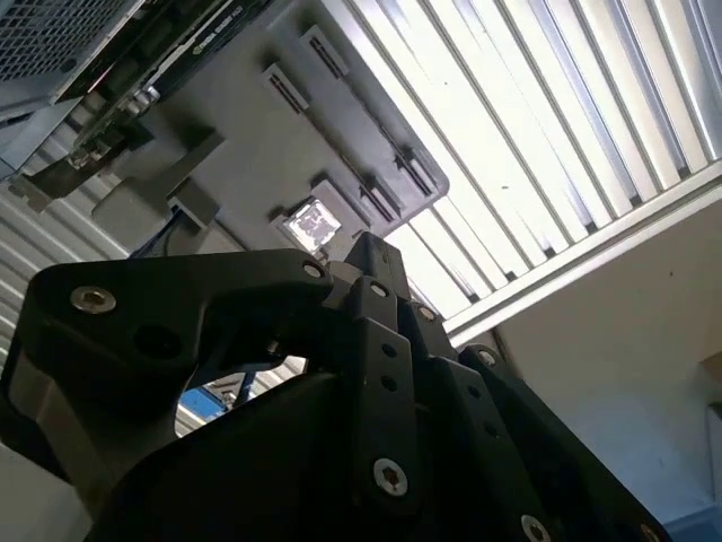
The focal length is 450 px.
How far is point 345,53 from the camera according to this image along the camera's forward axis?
31.1 centimetres

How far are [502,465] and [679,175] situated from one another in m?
0.393

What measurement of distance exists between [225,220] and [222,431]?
1.082 ft

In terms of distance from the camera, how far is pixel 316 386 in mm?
83

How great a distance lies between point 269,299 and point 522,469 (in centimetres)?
6.0

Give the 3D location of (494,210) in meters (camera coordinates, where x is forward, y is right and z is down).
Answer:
(0.380, 0.115, -0.051)

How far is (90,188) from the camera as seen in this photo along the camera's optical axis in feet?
1.210

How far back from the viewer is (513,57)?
31.7cm

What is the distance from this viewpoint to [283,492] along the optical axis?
6.2 cm

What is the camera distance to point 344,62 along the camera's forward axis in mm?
305

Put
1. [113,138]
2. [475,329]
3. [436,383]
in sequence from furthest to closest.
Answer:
[475,329] > [113,138] > [436,383]

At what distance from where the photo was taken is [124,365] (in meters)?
0.064

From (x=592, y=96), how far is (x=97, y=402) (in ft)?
1.219

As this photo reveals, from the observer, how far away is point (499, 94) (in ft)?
1.084

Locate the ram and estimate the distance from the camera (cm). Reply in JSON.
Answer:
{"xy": [186, 51], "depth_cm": 24.3}

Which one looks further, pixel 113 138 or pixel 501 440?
pixel 113 138

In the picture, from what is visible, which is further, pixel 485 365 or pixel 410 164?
pixel 410 164

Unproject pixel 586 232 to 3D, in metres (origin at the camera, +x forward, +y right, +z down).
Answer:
(0.389, 0.198, -0.034)
